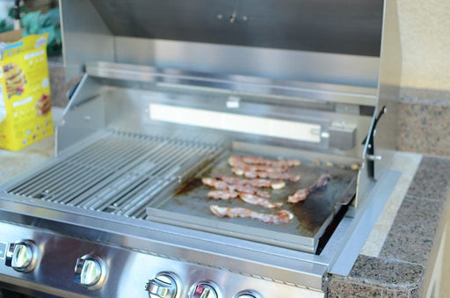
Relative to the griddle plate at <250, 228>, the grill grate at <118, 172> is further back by 29 centimeters.
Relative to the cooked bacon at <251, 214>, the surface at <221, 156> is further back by 29 centimeters.
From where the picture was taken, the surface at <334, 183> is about 193 centimeters away.
